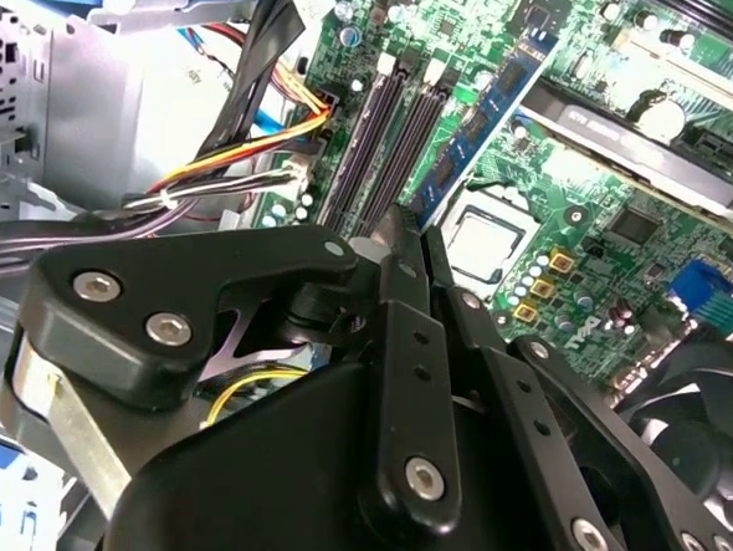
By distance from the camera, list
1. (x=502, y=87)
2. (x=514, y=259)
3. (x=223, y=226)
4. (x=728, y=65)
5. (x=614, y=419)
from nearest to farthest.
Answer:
(x=614, y=419)
(x=502, y=87)
(x=728, y=65)
(x=514, y=259)
(x=223, y=226)

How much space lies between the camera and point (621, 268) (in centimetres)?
26.7

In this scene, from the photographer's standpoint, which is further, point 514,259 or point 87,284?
point 514,259

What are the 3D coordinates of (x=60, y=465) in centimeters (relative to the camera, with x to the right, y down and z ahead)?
(-5.2, 3.2, 8.2)

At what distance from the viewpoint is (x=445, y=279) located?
139 mm

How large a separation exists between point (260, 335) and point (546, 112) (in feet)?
0.409

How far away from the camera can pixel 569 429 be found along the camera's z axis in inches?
4.22

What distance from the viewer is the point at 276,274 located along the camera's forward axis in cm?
10.0

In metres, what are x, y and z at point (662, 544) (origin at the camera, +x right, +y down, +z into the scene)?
(0.049, 0.045, 0.081)

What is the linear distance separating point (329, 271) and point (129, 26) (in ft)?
0.263

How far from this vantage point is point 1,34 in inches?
9.78

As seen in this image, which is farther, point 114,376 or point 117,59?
point 117,59

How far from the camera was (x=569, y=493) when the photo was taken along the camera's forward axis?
0.074m

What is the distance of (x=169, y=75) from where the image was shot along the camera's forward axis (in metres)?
0.269

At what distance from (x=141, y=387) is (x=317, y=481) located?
0.028 meters

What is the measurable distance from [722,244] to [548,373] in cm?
19.9

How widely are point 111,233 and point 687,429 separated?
265 mm

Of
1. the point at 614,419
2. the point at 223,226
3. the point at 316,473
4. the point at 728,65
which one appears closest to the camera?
the point at 316,473

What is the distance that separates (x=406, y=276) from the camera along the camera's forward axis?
0.124 m

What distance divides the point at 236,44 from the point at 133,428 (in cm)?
17.1

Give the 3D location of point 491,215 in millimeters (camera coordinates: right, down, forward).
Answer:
(65, -31, 257)

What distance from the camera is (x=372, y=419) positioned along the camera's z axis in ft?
0.246

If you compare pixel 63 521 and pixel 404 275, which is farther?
pixel 63 521
